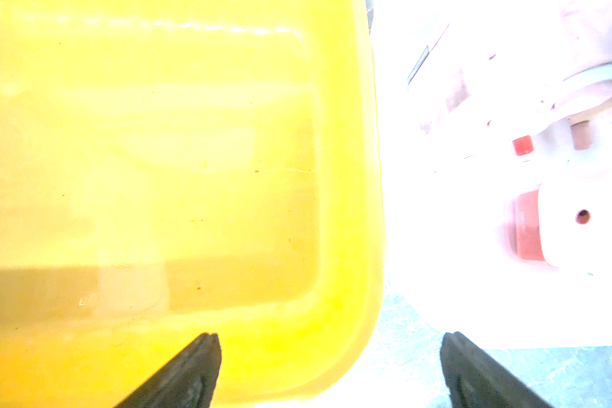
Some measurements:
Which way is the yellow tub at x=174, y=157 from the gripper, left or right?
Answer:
Left.
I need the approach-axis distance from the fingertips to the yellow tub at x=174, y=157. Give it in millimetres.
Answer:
112 mm.
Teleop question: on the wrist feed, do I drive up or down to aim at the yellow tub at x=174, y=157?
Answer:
Up.
